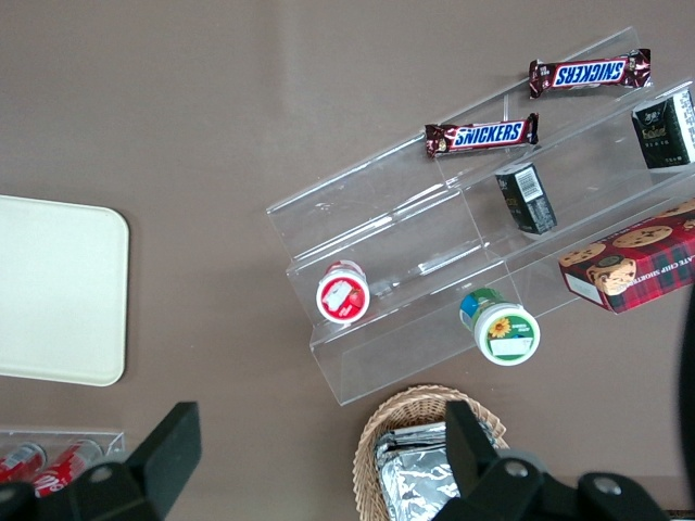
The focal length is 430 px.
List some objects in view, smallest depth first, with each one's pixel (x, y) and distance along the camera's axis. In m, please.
- white bottle green lid: [506, 333]; 0.355 m
- white red round container: [342, 294]; 0.405 m
- small black box: [520, 185]; 0.441 m
- Snickers candy bar: [440, 139]; 0.513 m
- silver foil package: [416, 479]; 0.528 m
- clear plastic display rack: [425, 232]; 0.575 m
- wicker basket: [421, 404]; 0.601 m

